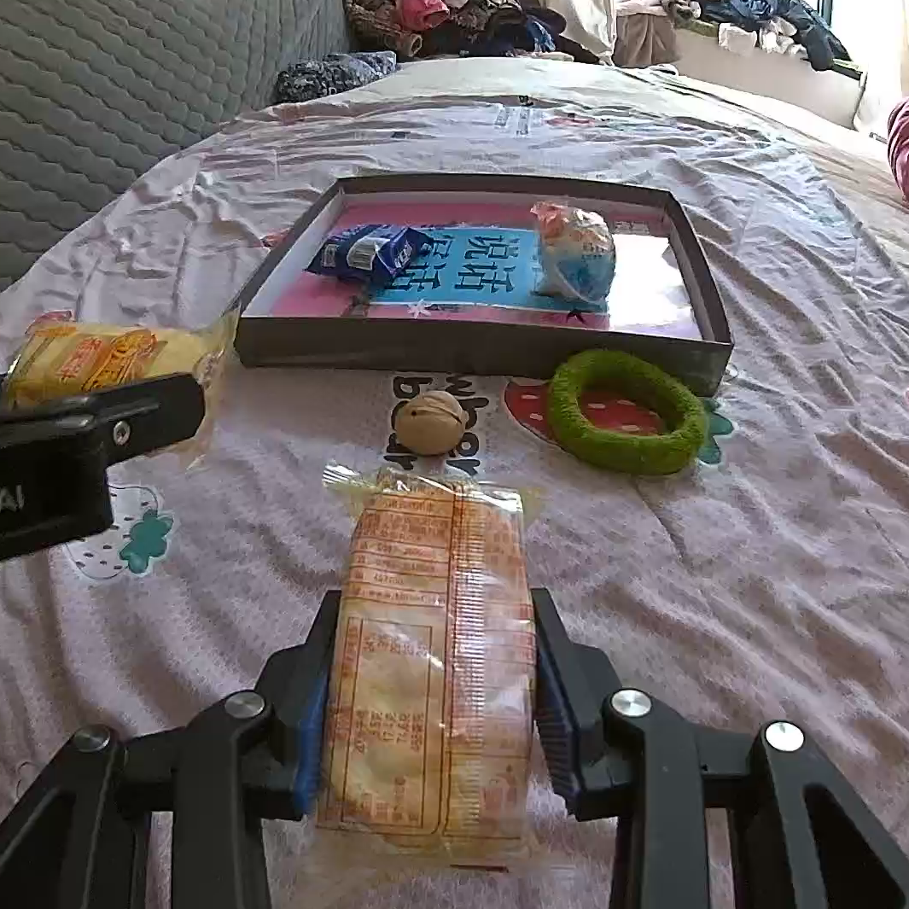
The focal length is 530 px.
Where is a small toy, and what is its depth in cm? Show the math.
Position in the image: (433, 422)
Edge pixels: (402, 444), (460, 405)
Size in pixels = sqrt((460 - 402)**2 + (444 - 405)**2) = 70 px
Real size ~ 3.4 cm
Depth = focal length * real size / size in pixels = 530 * 3.4 / 70 = 25.7 cm
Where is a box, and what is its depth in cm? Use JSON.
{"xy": [333, 329], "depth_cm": 28.8}
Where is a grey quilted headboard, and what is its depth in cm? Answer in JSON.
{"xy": [86, 101], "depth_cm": 53.4}
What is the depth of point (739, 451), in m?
0.236
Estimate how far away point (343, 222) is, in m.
0.424
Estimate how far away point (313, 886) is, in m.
0.124
